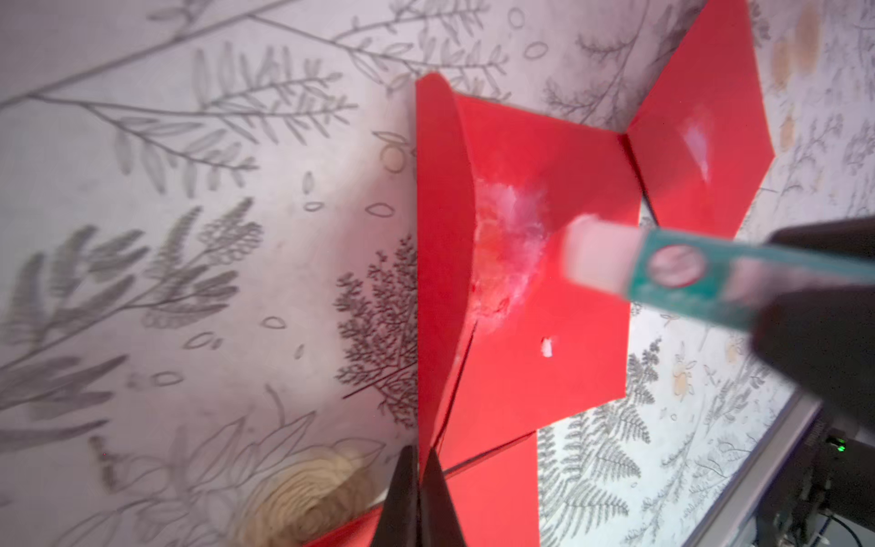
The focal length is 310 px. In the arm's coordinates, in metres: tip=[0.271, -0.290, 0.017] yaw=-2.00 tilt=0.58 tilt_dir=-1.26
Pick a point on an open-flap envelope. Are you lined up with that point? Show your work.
Open-flap envelope: at (545, 169)
Where the gripper would land: (420, 447)
Gap right in the image ≈ 0.042 m
Gap up in the image ≈ 0.085 m
Image right, in the arm's axes = (cos(yaw), sin(yaw)) = (cos(-2.00), sin(-2.00)) = (-0.416, -0.909)
Image up, in the arm's axes = (-sin(yaw), cos(yaw)) = (0.909, -0.416)
Move = gap right × image right + gap up × image up = 0.042 × (-0.416, -0.909) + 0.085 × (0.909, -0.416) = (0.060, -0.074) m
Target = tip + move = (0.271, -0.290) + (0.060, -0.074) = (0.331, -0.364) m
Distance to move = √(0.060² + (-0.074)²) = 0.095 m
Lined up (within 0.02 m)? 0.095 ≥ 0.02, so no
